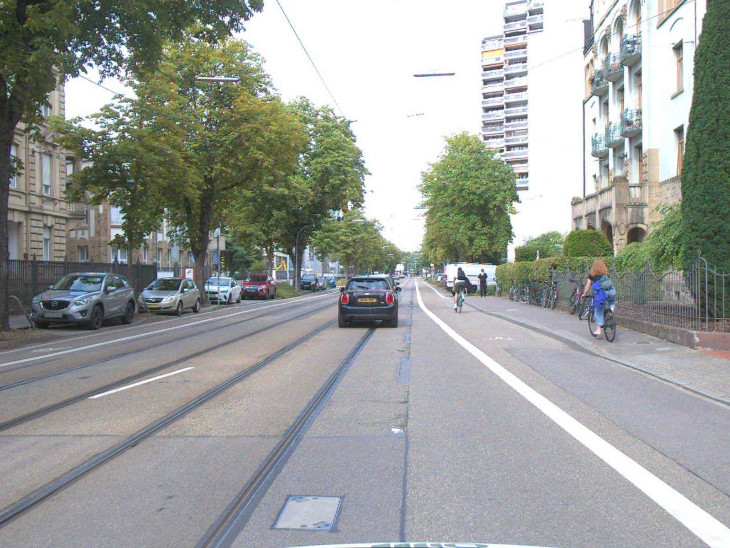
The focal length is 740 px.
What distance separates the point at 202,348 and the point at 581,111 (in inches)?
1803

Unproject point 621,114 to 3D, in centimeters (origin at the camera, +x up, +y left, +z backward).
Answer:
(824, -1394, -3952)

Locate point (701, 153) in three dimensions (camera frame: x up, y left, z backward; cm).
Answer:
(239, -698, -1505)

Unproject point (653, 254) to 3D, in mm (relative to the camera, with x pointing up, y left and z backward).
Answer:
(479, -7332, -18498)

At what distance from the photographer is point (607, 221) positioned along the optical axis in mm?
36035

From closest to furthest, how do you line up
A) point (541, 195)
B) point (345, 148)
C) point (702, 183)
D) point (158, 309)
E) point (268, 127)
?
point (702, 183)
point (158, 309)
point (268, 127)
point (345, 148)
point (541, 195)

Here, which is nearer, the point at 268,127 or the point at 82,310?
the point at 82,310

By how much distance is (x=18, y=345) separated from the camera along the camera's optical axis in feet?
58.2

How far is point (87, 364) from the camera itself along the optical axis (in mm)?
12930

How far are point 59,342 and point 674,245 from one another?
14.9 metres

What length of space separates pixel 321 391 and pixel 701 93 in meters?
10.7

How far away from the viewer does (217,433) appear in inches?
280

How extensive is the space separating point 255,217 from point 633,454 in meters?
50.1

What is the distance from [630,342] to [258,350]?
305 inches

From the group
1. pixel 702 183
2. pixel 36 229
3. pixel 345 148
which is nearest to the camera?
pixel 702 183

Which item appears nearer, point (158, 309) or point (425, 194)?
point (158, 309)

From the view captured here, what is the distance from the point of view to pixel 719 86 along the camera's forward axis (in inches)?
584

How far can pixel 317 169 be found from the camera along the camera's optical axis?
6030 centimetres

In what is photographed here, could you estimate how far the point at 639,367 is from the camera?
39.7 ft

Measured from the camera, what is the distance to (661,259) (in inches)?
706

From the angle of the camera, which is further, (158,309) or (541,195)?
(541,195)

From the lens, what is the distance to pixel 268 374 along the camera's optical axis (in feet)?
36.8

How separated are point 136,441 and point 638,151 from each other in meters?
34.3
